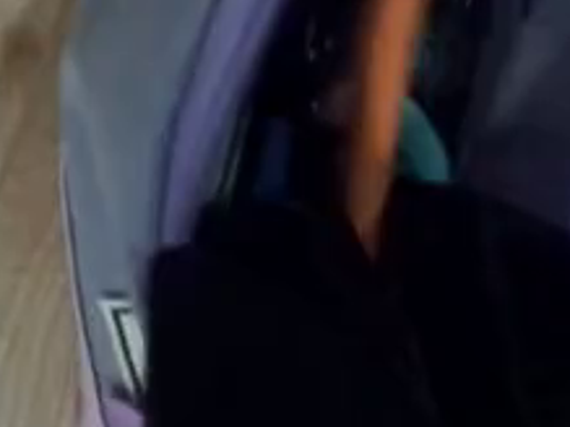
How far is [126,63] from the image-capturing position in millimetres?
175

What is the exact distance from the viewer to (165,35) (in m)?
0.17

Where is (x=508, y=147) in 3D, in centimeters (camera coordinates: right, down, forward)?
(4.7, -1.5, 21.2)

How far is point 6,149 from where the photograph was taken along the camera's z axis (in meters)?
0.24

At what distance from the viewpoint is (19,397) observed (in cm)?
26.2

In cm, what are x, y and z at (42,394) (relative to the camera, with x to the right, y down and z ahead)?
(-6.8, 5.1, 26.4)

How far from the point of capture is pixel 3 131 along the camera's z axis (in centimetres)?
23.9

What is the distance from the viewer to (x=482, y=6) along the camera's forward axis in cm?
21.3

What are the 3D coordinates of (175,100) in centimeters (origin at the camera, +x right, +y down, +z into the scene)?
(-1.9, -2.0, 16.6)

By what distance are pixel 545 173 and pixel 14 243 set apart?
0.438 feet

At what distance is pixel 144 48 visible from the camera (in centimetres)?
17.2

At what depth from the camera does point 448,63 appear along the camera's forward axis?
0.717 ft

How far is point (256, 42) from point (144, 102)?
24mm

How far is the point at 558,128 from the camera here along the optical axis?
20.7 centimetres
